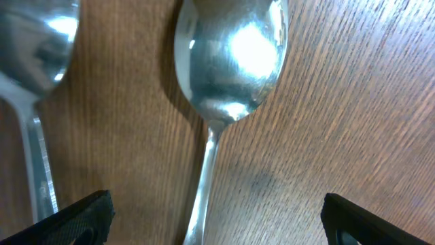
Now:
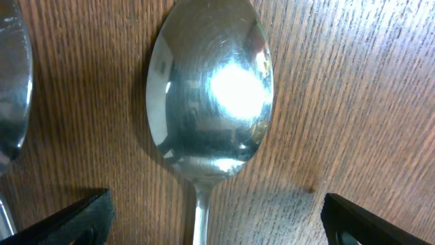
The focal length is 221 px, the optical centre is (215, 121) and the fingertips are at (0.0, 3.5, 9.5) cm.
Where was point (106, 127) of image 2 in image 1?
[133, 68]
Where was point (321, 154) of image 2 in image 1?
[321, 114]
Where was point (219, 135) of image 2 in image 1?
[231, 87]
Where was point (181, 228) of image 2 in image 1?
[189, 170]
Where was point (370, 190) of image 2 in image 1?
[361, 153]
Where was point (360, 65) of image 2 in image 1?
[367, 33]
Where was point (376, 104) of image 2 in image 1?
[377, 72]
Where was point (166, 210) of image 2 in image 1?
[177, 153]
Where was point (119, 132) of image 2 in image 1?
[144, 74]
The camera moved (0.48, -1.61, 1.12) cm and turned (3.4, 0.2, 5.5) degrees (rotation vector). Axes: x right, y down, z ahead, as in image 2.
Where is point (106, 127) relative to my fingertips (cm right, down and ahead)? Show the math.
In image 1: (133, 68)
Lens distortion: small
Without the rotation = (133, 68) rotated by (-3.4, -0.2, -5.5) degrees = (129, 90)
Shift in y = 90 - 127 = -37 px
Pixels from centre = 90 - 121 = -31 px
Depth = (focal length * move down - pixels from centre * move ahead) / shift = (221 * (-1.61) - (-31) * 1.12) / (-37) = (-355.81 - (-34.72)) / (-37) = -321.09 / (-37) = 8.7 cm
Right of the camera = (x - centre x) * depth / focal length = (106 - 215) * 8.7 / 221 = -4.3 cm
Down from the camera = (y - centre y) * depth / focal length = (127 - 121) * 8.7 / 221 = 0.2 cm
Offset = (right, down, depth) - fingertips = (-4.3, 0.2, 8.7) - (0.0, 3.5, 9.5) = (-4.3, -3.3, -0.8) cm
Would the fingertips close on that exact spot? no
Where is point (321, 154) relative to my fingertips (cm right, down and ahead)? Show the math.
In image 1: (321, 114)
Lens distortion: small
Without the rotation = (321, 114) rotated by (-3.4, -0.2, -5.5) degrees = (319, 117)
Shift in y = 117 - 154 = -37 px
Pixels from centre = 117 - 121 = -4 px
Depth = (focal length * move down - pixels from centre * move ahead) / shift = (221 * (-1.61) - (-4) * 1.12) / (-37) = (-355.81 - (-4.48)) / (-37) = -351.33 / (-37) = 9.5 cm
Right of the camera = (x - centre x) * depth / focal length = (321 - 215) * 9.5 / 221 = 4.6 cm
Down from the camera = (y - centre y) * depth / focal length = (154 - 121) * 9.5 / 221 = 1.4 cm
Offset = (right, down, depth) - fingertips = (4.6, 1.4, 9.5) - (0.0, 3.5, 9.5) = (4.6, -2.1, 0.0) cm
Would the fingertips close on that exact spot? no
